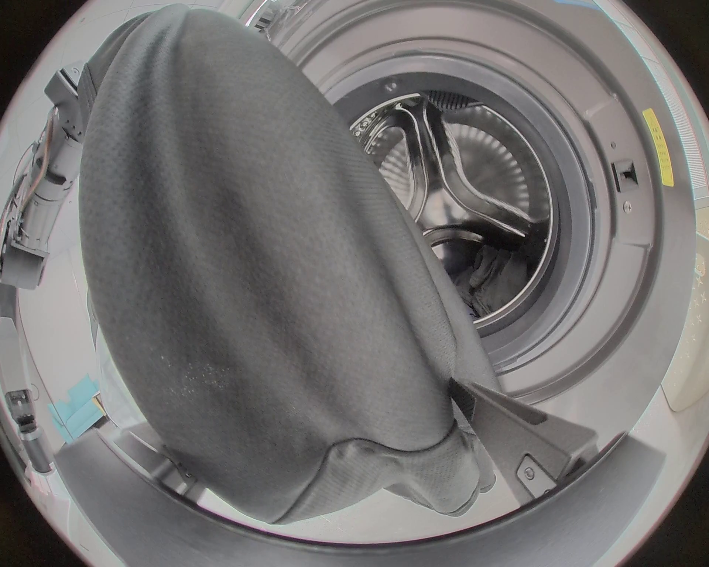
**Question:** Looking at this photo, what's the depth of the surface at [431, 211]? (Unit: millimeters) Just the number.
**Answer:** 386

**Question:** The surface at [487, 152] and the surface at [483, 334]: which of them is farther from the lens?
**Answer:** surface at [487, 152]

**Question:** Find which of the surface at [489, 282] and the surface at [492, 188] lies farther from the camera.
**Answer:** surface at [492, 188]

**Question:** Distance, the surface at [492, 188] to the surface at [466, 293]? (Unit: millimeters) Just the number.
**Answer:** 214

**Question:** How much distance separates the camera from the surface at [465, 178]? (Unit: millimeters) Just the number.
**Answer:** 316

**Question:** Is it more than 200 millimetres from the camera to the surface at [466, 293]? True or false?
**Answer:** true

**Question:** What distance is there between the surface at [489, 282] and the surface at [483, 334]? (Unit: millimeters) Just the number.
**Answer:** 95

